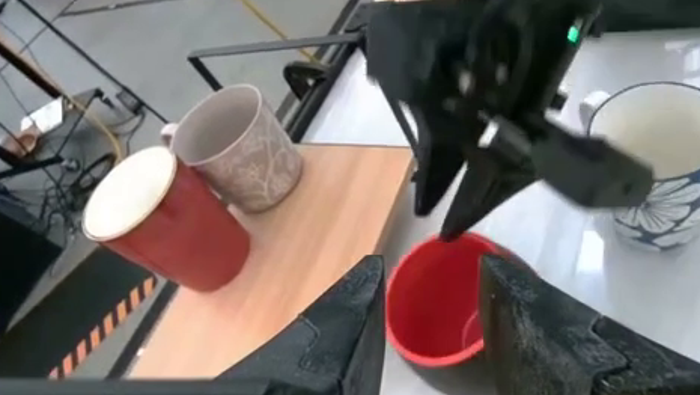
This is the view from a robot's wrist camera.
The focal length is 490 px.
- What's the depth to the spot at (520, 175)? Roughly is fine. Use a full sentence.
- The spot at (520, 175) lies at roughly 22 cm from the camera.
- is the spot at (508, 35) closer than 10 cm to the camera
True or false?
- false
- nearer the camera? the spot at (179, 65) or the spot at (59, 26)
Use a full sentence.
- When the spot at (179, 65) and the spot at (59, 26) are compared by distance to the camera, the closer is the spot at (179, 65).
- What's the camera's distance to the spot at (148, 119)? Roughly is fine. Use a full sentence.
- The distance between the lens and the spot at (148, 119) is 257 cm.
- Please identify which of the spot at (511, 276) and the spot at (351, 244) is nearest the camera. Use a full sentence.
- The spot at (511, 276) and the spot at (351, 244) differ in depth, and the closer of them is the spot at (511, 276).
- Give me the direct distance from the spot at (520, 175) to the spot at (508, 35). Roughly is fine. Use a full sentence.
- Measured in 3D, the distance from the spot at (520, 175) to the spot at (508, 35) is 6 cm.
